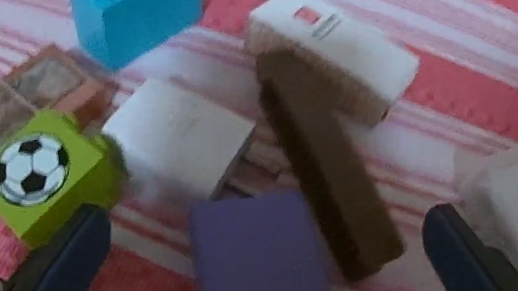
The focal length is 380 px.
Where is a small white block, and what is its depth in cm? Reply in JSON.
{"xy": [181, 144], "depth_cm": 12.9}
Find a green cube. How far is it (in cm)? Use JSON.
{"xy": [47, 169], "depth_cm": 10.2}
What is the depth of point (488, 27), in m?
0.27
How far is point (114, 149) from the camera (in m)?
0.13
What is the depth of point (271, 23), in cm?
17.1
